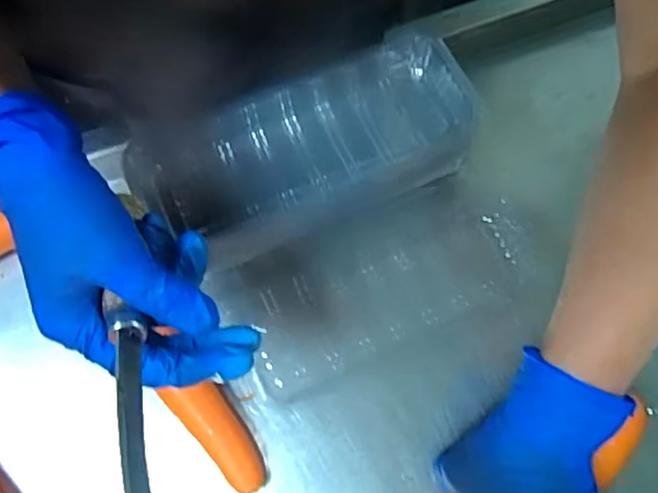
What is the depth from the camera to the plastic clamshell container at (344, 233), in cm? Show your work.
Edges: (146, 209), (469, 83)
Real size across the view ≈ 25.2 cm
Size in the image = sqrt((469 - 146)^2 + (209 - 83)^2) = 347 px
Focal length ≈ 610 px
Distance = focal length * real size / size in the image = 610 * 25.2 / 347 = 44.3 cm
